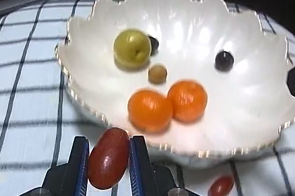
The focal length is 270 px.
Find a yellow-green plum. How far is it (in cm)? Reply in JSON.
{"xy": [132, 48], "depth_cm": 32.6}
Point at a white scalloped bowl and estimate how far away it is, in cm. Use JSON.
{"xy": [252, 50], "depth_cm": 33.8}
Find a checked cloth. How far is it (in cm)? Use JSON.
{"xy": [6, 111], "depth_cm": 29.7}
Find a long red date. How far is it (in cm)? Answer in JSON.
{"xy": [108, 158], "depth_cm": 11.0}
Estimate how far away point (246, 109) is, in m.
0.291
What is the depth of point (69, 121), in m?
0.293
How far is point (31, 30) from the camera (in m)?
0.422
